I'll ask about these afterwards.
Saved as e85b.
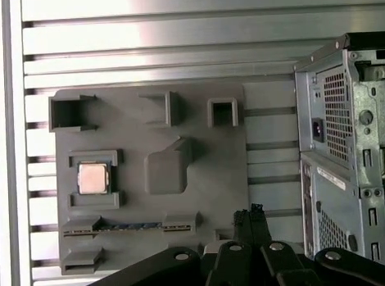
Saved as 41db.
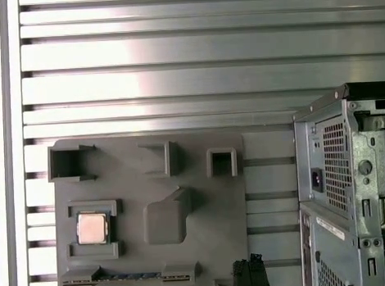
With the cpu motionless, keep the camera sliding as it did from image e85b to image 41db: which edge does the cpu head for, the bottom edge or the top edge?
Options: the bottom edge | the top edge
the bottom edge

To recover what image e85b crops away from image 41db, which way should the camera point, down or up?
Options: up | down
up

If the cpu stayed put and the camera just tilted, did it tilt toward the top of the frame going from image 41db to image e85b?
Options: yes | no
no

